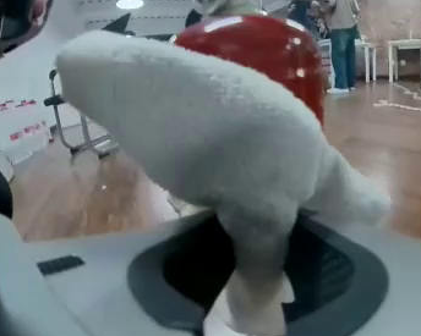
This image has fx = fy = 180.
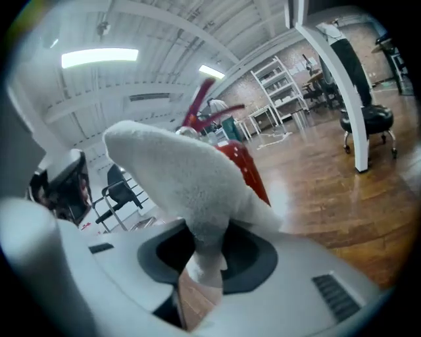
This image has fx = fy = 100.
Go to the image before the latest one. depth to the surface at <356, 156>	602 millimetres
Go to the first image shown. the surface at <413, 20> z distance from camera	1270 millimetres
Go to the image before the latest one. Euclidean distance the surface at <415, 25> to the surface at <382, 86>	1711 millimetres
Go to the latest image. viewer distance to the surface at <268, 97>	2549 millimetres
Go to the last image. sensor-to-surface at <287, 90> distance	2349 millimetres
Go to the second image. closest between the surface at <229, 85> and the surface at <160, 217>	the surface at <160, 217>
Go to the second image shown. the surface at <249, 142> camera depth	2695 millimetres
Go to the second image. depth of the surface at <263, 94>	2956 millimetres
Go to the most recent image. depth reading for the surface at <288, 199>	423 millimetres
